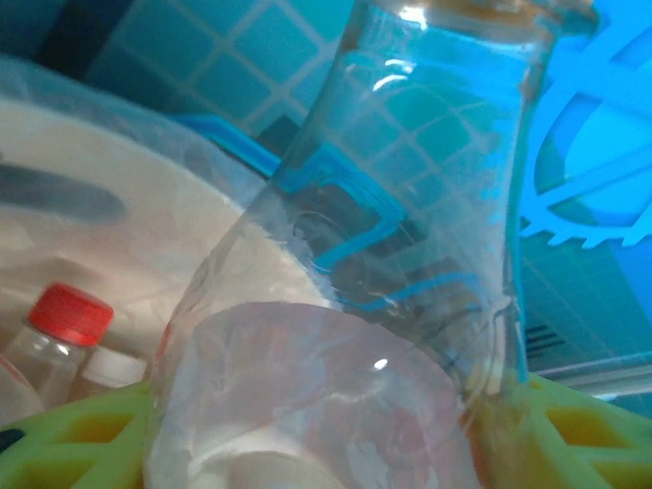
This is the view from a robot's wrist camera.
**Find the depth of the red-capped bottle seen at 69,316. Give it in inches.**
6.4

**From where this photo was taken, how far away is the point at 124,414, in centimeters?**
6.7

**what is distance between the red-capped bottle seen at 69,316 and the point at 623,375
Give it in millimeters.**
860

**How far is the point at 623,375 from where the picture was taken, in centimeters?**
70.0

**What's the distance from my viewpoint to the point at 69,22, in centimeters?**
18.0

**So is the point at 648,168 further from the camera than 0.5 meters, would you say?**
No

